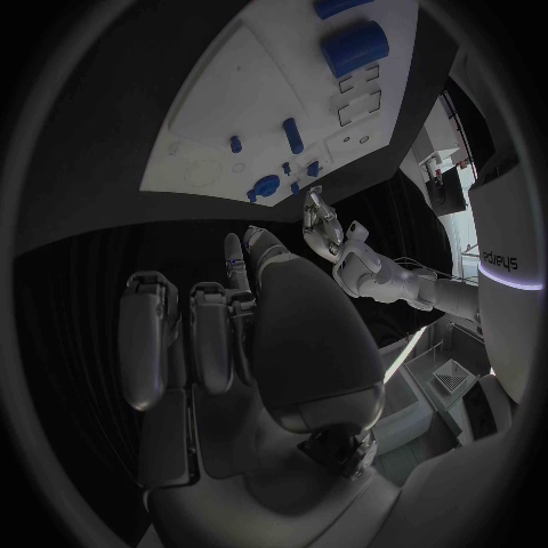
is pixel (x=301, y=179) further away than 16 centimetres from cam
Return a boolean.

true

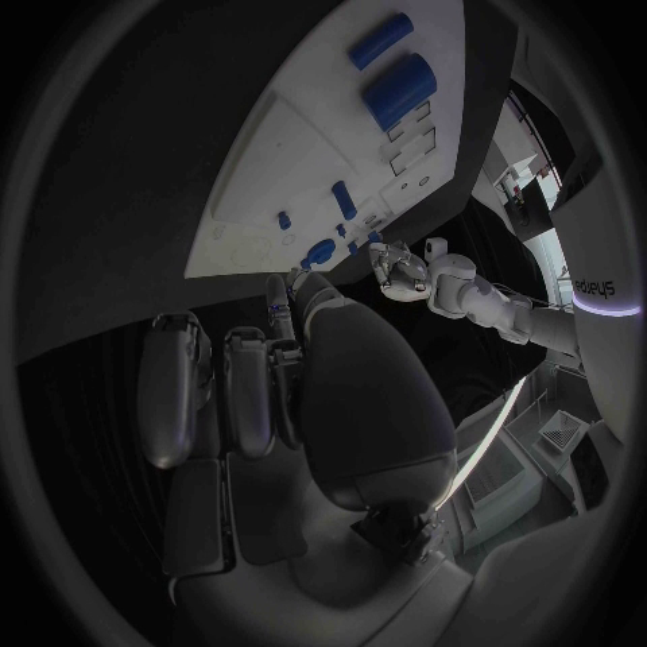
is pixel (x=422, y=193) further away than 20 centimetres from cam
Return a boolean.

true

